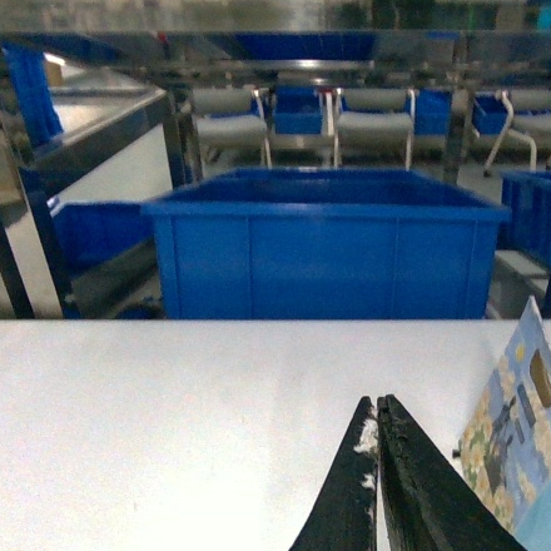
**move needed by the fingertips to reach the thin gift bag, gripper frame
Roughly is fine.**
right 12 cm / down 16 cm / forward 15 cm

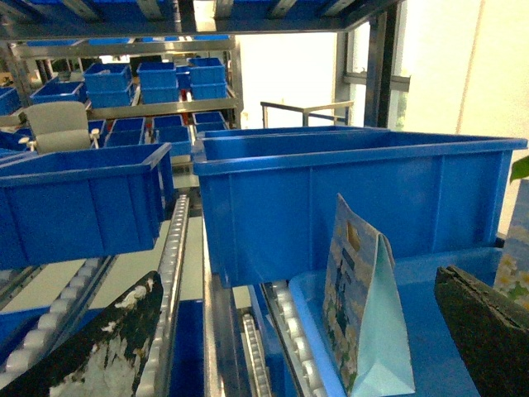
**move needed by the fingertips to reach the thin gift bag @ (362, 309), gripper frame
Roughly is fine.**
right 6 cm / down 14 cm / forward 11 cm

